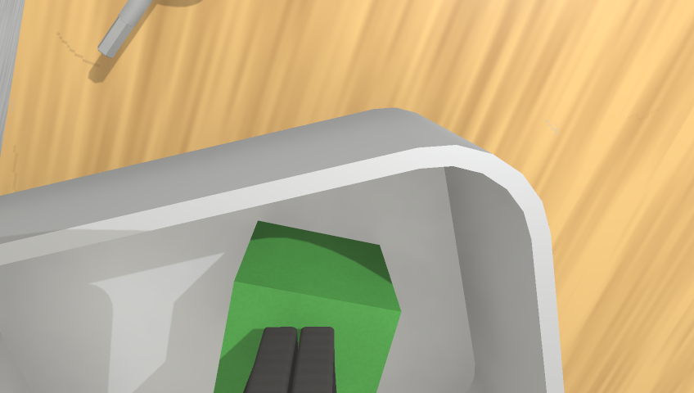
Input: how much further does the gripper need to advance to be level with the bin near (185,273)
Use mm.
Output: roughly 42mm
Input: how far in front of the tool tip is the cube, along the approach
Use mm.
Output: roughly 6mm
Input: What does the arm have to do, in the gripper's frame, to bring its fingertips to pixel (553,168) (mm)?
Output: right: 76mm, up: 32mm, forward: 52mm
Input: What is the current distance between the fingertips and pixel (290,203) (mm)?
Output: roughly 51mm
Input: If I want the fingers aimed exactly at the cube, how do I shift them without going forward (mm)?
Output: right: 2mm, up: 14mm
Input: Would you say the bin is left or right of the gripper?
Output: left
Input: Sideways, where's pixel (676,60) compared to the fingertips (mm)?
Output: right: 109mm
